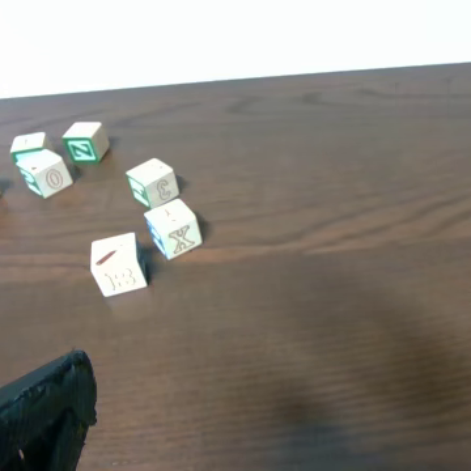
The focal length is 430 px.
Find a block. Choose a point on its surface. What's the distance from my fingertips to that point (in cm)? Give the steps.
Where the fingertips would meet: at (296, 389), depth ≈ 9.5 cm
Block: at (119, 275), depth ≈ 29.3 cm
Ahead = object depth − fingertip depth = 29.3 − 9.5 = 19.8 cm
Right of the fingertips ≈ -12.3 cm
Down from the fingertips ≈ -0.6 cm
Distance = √(ahead² + right² + down²) = √(19.8² + (-12.3)² + (-0.6)²) = 23.3 cm
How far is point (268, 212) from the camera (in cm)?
36.6
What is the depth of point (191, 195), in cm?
38.6
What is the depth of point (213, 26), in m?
0.524
